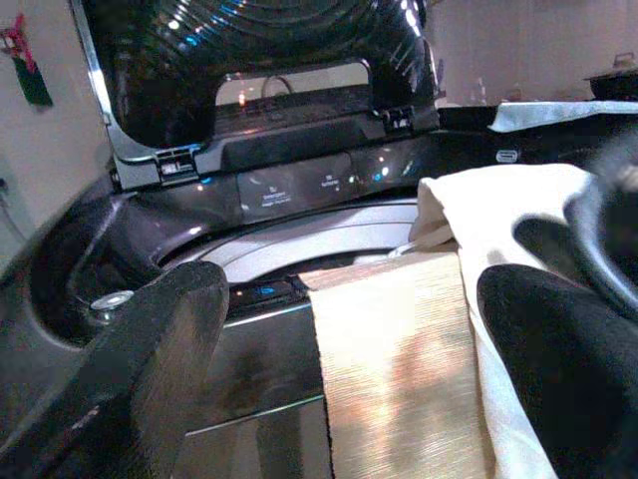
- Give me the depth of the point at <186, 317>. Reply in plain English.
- The point at <186, 317> has a depth from the camera of 3.1 inches.
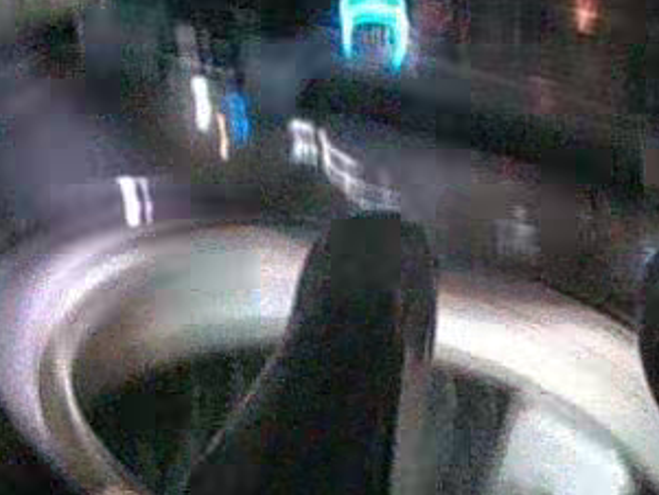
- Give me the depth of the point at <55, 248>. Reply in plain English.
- The point at <55, 248> has a depth from the camera of 20.3 inches.
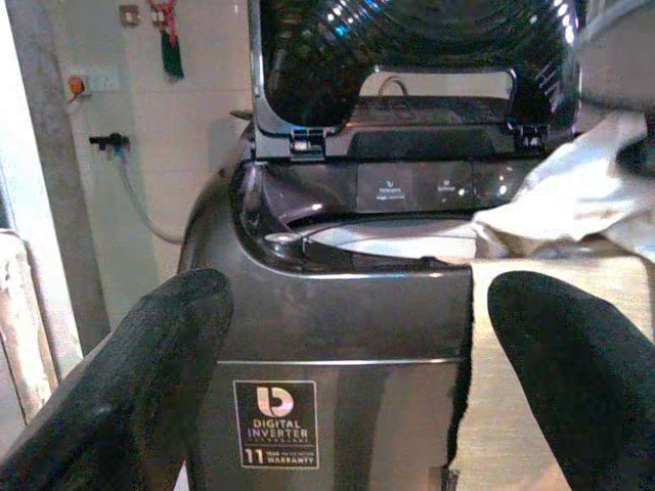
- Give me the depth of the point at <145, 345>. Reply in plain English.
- The point at <145, 345> has a depth from the camera of 2.6 inches.
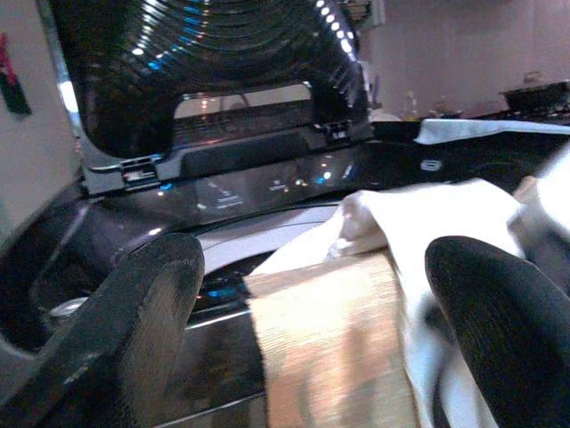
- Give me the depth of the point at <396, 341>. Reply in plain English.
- The point at <396, 341> has a depth from the camera of 8.3 inches.
